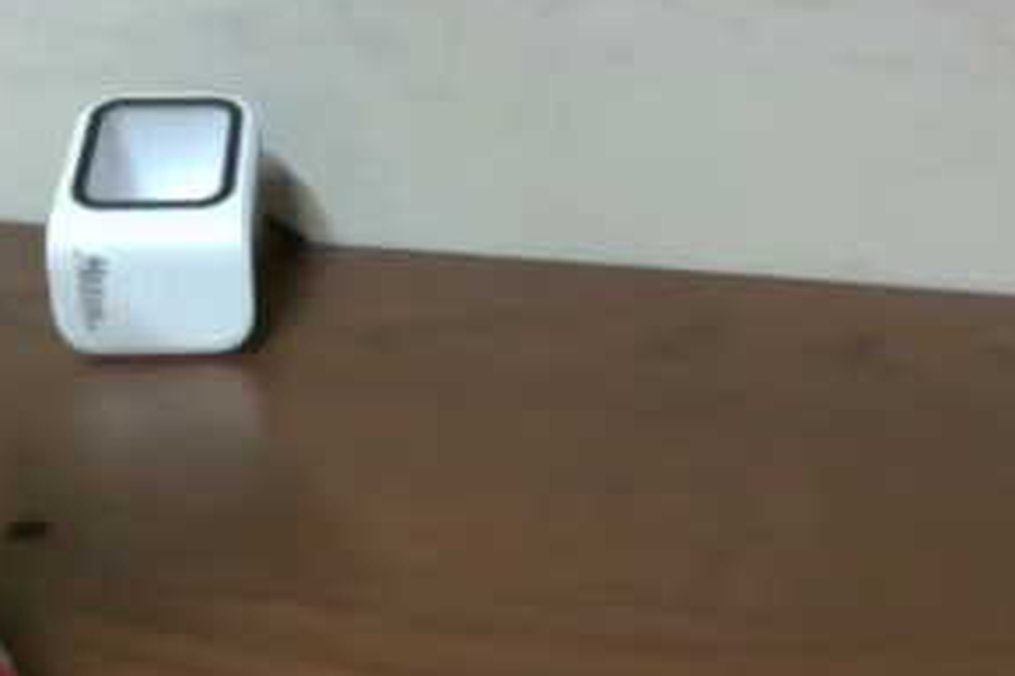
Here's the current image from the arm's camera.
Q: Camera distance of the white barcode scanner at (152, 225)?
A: 47.8 cm
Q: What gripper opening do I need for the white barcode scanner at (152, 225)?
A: 8.7 cm
